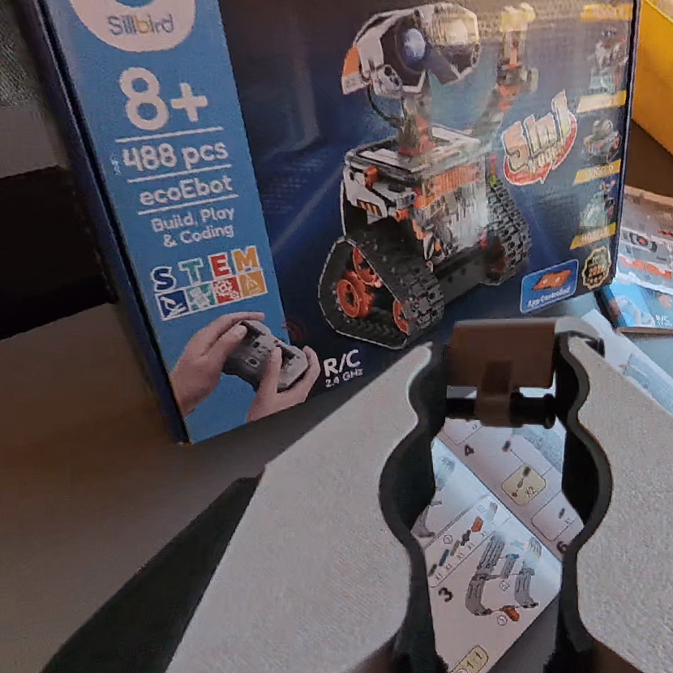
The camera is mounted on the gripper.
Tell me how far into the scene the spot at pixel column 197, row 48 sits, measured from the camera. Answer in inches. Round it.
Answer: 12 inches.
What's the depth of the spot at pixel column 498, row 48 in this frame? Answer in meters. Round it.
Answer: 0.35 meters.
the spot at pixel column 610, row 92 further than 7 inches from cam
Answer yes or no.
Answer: Yes.
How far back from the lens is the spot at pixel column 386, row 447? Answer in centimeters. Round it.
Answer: 10 centimeters.
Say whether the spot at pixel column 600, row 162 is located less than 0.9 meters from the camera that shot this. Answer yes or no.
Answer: Yes.
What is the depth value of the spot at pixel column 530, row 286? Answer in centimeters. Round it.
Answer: 42 centimeters.
